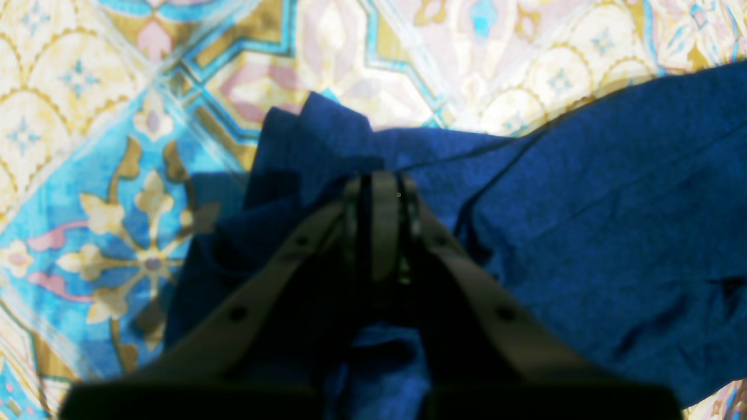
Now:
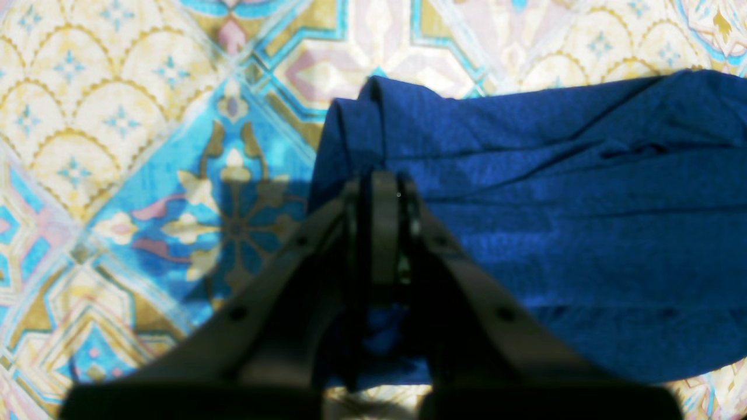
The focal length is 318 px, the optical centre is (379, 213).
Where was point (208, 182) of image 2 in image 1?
[118, 208]
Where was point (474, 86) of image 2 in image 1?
[432, 115]
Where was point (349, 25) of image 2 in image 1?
[297, 40]
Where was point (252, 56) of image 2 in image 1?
[179, 65]
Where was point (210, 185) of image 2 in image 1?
[121, 212]
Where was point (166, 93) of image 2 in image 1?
[70, 101]
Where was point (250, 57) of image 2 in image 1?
[176, 66]
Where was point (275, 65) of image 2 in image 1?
[207, 77]
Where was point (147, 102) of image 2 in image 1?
[49, 112]
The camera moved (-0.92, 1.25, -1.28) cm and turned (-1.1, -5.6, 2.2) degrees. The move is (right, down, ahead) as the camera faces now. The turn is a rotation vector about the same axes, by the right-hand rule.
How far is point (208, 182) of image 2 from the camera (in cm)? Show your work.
Same point in image 1: (118, 208)
Lens distortion: small
Corrected for the turn = (118, 208) rotated by (1.1, 5.6, -2.2) degrees = (166, 211)
Shift in x = 166 - 208 = -42 px
Pixels from centre = 166 - 379 = -213 px
Depth = (focal length * move right - pixels from centre * move ahead) / shift = (318 * (-0.92) - (-213) * (-1.28)) / (-42) = (-292.56 - 272.64) / (-42) = -565.2 / (-42) = 13.5 cm
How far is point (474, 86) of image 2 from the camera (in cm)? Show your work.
Same point in image 1: (432, 115)
Lens distortion: small
Corrected for the turn = (432, 115) rotated by (1.1, 5.6, -2.2) degrees = (461, 104)
Shift in y = 104 - 86 = 18 px
Pixels from centre = 104 - 213 = -109 px
Depth = (focal length * move down - pixels from centre * move ahead) / shift = (318 * 1.25 - (-109) * (-1.28)) / 18 = (397.5 - 139.52) / 18 = 257.98 / 18 = 14.3 cm
